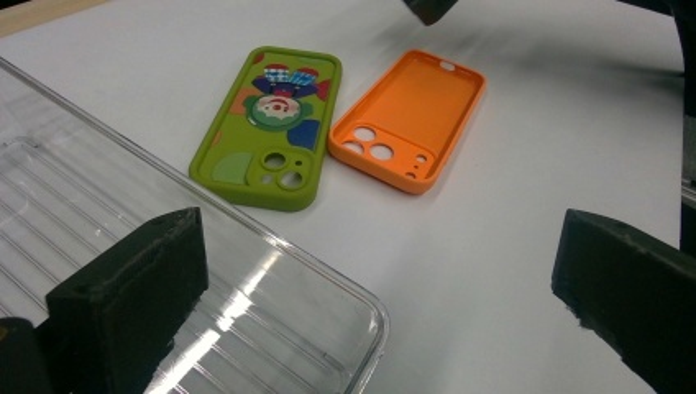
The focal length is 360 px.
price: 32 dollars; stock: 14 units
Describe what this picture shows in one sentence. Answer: A green phone case with a cartoon design and a plain orange phone case lie on a white table beside a clear plastic tray, with dark gripper fingers at the edges of the view.
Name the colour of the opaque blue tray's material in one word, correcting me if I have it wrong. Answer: Clear
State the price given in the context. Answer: 32 dollars
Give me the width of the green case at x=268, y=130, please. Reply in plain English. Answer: I'd estimate 7.6 cm.
